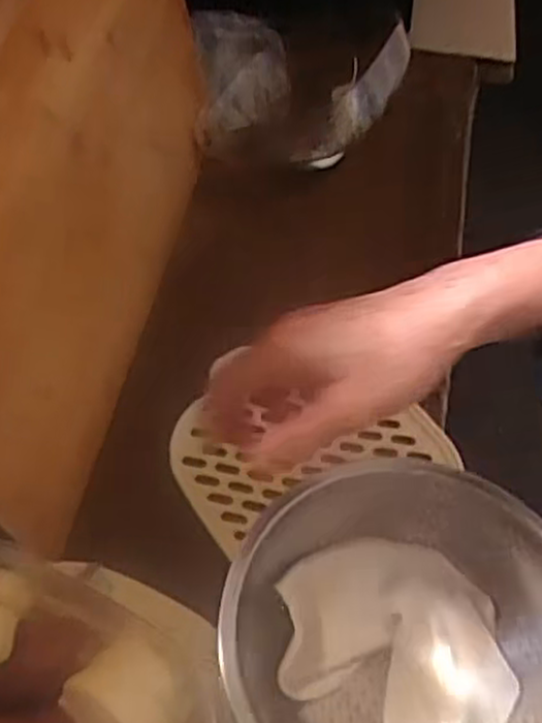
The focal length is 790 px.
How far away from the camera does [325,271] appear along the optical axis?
113.1cm

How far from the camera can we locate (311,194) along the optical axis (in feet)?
3.25

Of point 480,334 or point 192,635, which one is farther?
point 192,635

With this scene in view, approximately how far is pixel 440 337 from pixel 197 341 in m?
0.79

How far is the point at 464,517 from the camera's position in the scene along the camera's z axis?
0.55 metres

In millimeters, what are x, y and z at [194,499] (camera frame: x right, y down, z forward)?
(-67, 119, 685)

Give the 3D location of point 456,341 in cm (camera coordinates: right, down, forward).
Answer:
(9.0, -1.0, 38.8)

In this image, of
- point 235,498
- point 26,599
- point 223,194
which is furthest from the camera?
point 223,194

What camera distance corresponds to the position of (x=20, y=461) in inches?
22.65

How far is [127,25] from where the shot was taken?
687 millimetres

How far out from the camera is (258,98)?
0.98 metres

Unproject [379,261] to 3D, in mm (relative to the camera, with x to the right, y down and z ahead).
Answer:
(156, -144, 1150)

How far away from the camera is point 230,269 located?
1067mm

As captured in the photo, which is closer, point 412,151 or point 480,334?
point 480,334

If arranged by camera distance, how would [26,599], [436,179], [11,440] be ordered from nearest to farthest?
[26,599], [11,440], [436,179]

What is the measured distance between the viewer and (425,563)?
0.54 meters

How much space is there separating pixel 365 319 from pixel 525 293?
0.08 metres

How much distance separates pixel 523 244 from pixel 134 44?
0.45 meters

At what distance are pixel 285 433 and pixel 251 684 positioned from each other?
18.1 centimetres

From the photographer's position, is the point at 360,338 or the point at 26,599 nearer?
the point at 360,338

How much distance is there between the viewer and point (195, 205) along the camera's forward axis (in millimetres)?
952

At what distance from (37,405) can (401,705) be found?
32.7cm

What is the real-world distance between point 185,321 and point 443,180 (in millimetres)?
401
